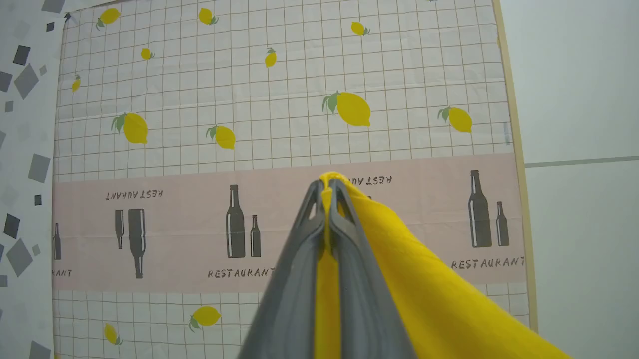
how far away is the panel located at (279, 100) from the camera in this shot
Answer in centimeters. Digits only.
62.3
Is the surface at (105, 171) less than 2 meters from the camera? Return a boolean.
true
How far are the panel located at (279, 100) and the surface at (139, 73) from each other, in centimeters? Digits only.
40.7
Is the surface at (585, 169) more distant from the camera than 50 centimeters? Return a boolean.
true
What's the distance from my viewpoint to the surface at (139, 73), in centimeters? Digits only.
65.5
